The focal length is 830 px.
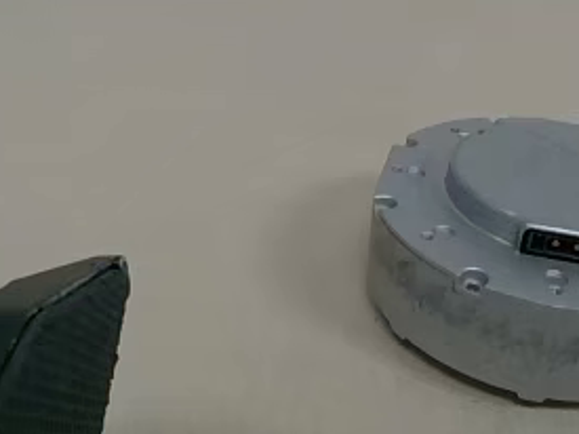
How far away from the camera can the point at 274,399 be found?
185 millimetres

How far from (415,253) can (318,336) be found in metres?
0.037

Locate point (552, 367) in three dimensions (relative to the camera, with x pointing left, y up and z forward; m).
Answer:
(-0.056, -0.032, 0.173)

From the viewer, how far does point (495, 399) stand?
18.4 centimetres

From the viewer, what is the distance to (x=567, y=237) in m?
0.171

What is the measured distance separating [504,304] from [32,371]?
0.117 meters

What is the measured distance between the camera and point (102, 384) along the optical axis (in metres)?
0.091

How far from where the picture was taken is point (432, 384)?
0.620 feet

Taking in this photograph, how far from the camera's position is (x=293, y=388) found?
0.616 feet

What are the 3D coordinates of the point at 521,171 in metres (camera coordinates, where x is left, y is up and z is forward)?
(-0.054, 0.010, 0.190)

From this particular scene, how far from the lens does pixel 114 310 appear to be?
9.8 cm

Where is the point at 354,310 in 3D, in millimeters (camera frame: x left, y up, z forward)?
(-17, -24, 209)

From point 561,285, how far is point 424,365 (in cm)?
4.0

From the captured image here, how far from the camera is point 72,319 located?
83 mm

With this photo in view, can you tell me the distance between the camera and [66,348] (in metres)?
0.081

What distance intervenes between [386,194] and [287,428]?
58mm
